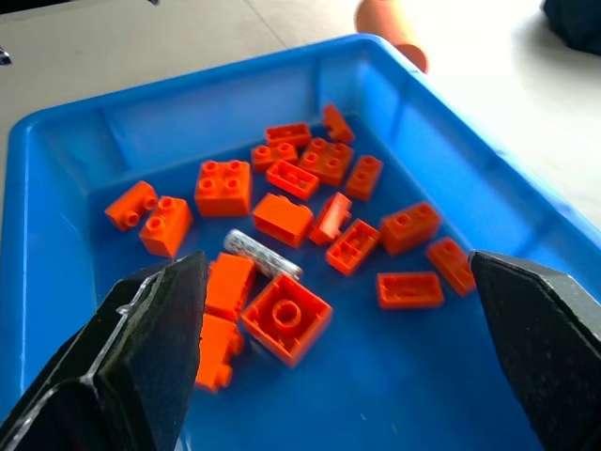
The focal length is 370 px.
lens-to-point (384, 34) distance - 10.6 inches.
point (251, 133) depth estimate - 10.4 inches.
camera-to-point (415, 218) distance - 8.1 inches.
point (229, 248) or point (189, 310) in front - Point (189, 310).
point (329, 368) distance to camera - 6.9 inches.
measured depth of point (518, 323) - 3.0 inches.
